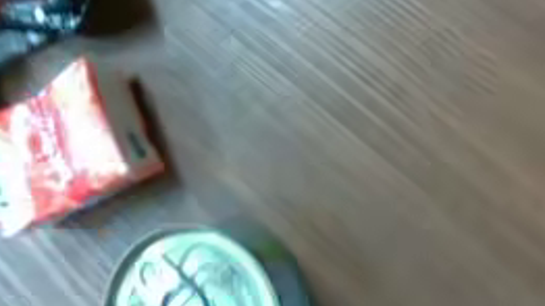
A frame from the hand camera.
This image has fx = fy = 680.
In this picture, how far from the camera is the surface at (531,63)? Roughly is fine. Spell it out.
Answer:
Twenty-four centimetres
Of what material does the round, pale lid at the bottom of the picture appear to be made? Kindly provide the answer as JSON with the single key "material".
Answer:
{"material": "metal"}
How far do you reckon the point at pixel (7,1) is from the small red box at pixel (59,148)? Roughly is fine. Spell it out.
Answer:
Seven centimetres
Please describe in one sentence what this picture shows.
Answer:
The picture is a blurry view of a brown, wood-grained surface on which there are a red and white box, the round top of what appears to be a can, and a shiny black item that is only partly in view.
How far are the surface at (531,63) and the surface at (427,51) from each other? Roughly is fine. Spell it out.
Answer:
Four centimetres
